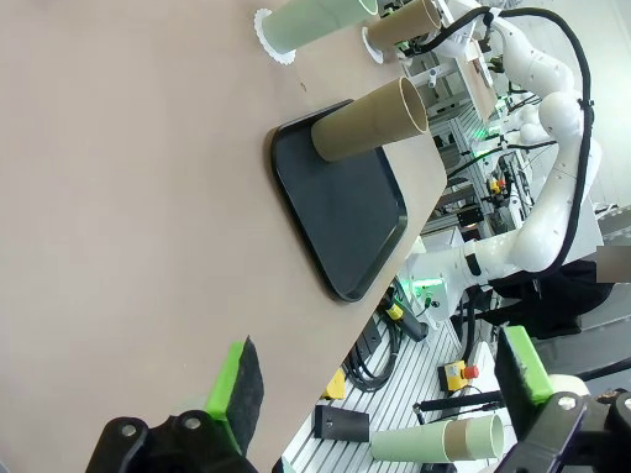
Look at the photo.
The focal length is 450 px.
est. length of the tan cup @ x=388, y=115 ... 17.0 cm.
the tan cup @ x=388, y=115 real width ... 7.1 cm.
